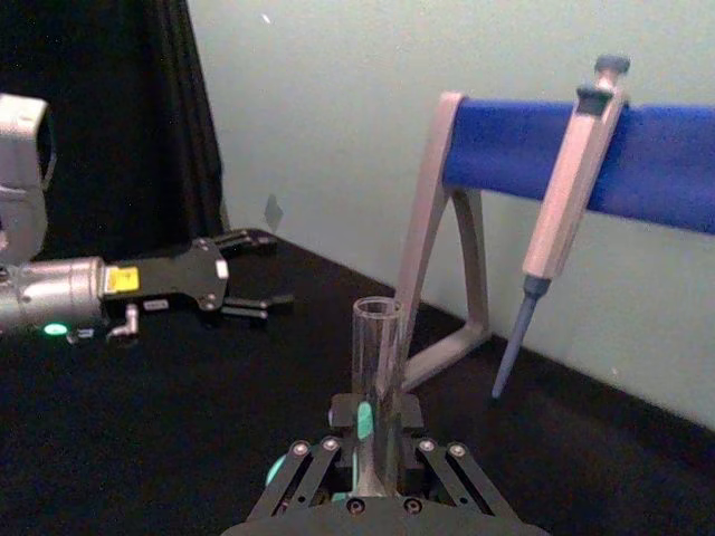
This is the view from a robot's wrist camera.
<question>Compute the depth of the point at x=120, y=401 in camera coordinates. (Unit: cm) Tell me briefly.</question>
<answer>Close to 42.5 cm.</answer>
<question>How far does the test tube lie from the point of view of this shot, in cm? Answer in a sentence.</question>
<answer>The test tube sits about 13.8 cm away.</answer>
